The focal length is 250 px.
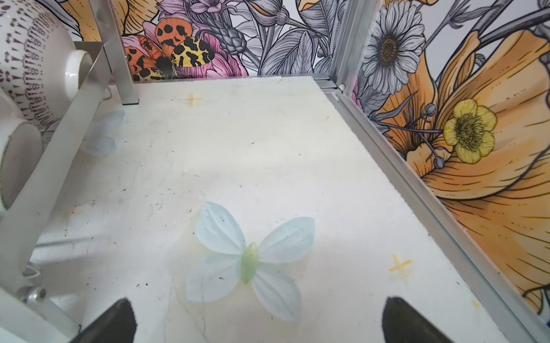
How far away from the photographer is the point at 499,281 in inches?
9.62

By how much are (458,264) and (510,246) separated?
0.084 metres

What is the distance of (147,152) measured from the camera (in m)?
0.270

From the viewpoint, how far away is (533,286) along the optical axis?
0.841 ft

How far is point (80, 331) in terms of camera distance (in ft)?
0.511

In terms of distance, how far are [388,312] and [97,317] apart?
0.179 meters

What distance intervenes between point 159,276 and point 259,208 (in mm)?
98

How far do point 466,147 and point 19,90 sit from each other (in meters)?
0.426

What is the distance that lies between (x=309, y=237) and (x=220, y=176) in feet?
0.344

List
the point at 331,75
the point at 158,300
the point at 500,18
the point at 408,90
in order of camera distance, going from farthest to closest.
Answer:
1. the point at 331,75
2. the point at 408,90
3. the point at 500,18
4. the point at 158,300

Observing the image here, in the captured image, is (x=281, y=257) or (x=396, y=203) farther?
(x=396, y=203)

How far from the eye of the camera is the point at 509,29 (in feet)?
0.821

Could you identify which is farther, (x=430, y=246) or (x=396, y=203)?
(x=396, y=203)

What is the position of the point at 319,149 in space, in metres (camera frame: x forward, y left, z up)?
(0.308, -0.052, 0.025)

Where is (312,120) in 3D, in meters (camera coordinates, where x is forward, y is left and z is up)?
(0.346, -0.049, 0.064)

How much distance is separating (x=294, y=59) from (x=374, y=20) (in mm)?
136

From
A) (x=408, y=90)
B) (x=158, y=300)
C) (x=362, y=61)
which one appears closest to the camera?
(x=158, y=300)

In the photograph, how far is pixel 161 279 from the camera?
18.4 cm

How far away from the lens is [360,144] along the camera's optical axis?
1.058 feet

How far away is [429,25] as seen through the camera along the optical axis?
0.326 metres

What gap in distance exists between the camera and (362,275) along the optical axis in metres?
0.207

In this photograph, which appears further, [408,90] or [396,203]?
[408,90]

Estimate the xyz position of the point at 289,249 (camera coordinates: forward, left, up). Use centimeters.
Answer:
(21.4, -1.1, -6.1)
